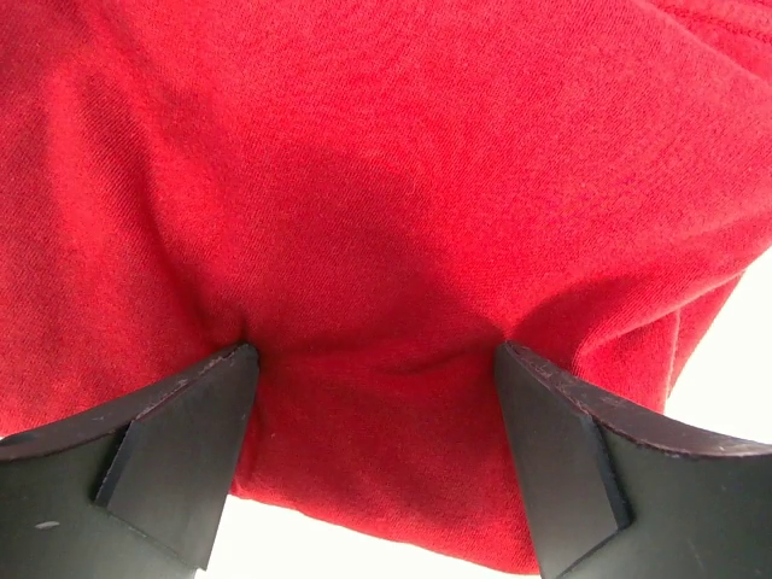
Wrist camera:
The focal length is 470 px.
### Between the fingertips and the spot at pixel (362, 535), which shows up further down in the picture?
the spot at pixel (362, 535)

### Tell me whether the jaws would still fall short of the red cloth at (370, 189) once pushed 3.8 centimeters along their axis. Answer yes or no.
no

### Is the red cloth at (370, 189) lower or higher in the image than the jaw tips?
higher

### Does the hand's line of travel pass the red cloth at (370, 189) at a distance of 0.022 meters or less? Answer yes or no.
no

